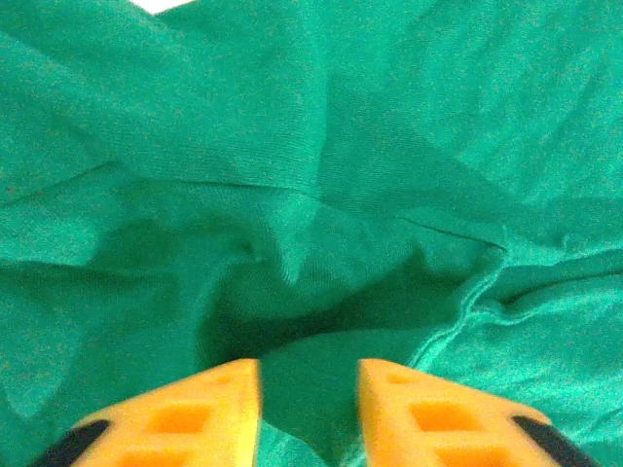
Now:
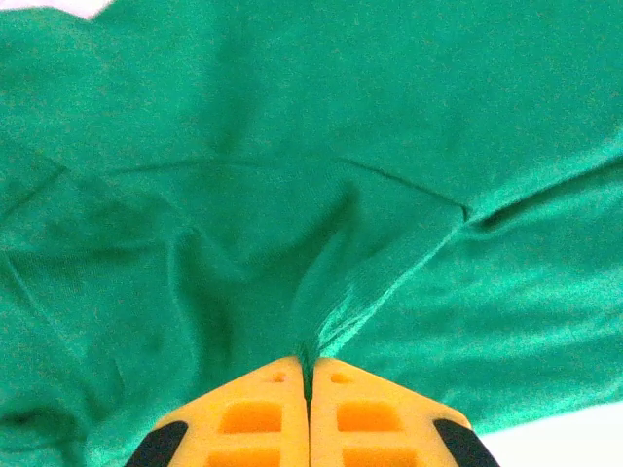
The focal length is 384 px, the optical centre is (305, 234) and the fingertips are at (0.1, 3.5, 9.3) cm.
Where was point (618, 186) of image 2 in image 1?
[616, 294]
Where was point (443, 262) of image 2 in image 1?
[464, 345]
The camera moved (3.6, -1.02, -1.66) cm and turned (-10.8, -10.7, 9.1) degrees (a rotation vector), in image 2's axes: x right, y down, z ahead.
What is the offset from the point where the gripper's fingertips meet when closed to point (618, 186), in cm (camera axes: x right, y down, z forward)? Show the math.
In image 1: (616, 294)
Lens distortion: small
Without the rotation = (616, 294) rotated by (10.8, 10.7, -9.1) degrees = (759, 160)
Shift in x = 759 - 618 = 141 px
Pixels from centre = 759 - 305 = 454 px
Depth = (focal length · move right - pixels from centre · move ahead) / shift = (384 · 3.6 - 454 · (-1.66)) / 141 = (1382.4 - (-753.64)) / 141 = 2136.04 / 141 = 15.1 cm
Right of the camera ≈ 12.5 cm
Down from the camera ≈ -1.9 cm
From the fingertips = (right, down, depth) - fingertips = (12.5, -1.9, 15.1) - (0.1, 3.5, 9.3) = (12.4, -5.4, 5.8) cm
Would the fingertips close on that exact spot? no
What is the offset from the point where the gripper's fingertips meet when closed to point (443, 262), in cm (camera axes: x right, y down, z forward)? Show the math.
In image 1: (464, 345)
Lens distortion: small
Without the rotation = (464, 345) rotated by (10.8, 10.7, -9.1) degrees = (561, 243)
Shift in x = 561 - 443 = 118 px
Pixels from centre = 561 - 305 = 256 px
Depth = (focal length · move right - pixels from centre · move ahead) / shift = (384 · 3.6 - 256 · (-1.66)) / 118 = (1382.4 - (-424.96)) / 118 = 1807.36 / 118 = 15.3 cm
Right of the camera = (x - centre x) · depth / focal length = (443 - 305) · 15.3 / 384 = 5.5 cm
Down from the camera = (y - centre y) · depth / focal length = (262 - 234) · 15.3 / 384 = 1.1 cm
From the fingertips = (right, down, depth) - fingertips = (5.5, 1.1, 15.3) - (0.1, 3.5, 9.3) = (5.4, -2.4, 6.0) cm
Would the fingertips close on that exact spot? no
